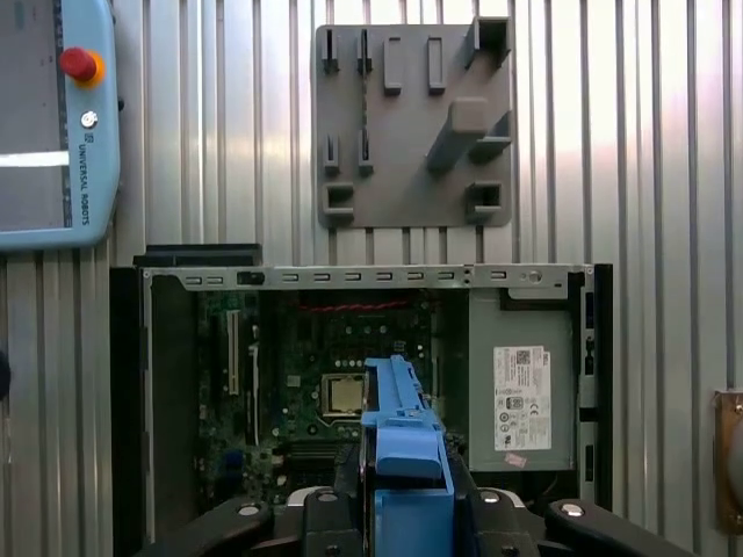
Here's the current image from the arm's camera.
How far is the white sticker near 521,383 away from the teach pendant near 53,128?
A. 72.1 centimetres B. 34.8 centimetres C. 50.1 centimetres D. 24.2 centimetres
C. 50.1 centimetres
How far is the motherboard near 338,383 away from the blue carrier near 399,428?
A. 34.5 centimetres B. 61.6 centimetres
A. 34.5 centimetres
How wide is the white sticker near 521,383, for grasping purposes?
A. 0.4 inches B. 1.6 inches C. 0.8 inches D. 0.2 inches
B. 1.6 inches
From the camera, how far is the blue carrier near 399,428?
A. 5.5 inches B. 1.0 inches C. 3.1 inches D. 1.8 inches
A. 5.5 inches
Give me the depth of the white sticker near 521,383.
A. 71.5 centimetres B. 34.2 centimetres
B. 34.2 centimetres
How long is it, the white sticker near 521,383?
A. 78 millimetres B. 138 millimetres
A. 78 millimetres
